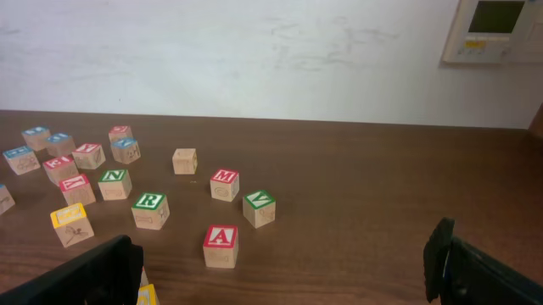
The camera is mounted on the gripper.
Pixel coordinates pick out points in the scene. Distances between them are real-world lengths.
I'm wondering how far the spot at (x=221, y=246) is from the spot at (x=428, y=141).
483 millimetres
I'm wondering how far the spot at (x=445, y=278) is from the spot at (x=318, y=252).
236 millimetres
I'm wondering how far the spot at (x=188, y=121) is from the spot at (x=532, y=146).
713 millimetres
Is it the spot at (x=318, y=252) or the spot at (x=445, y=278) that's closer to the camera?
the spot at (x=445, y=278)
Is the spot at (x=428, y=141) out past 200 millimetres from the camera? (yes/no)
yes
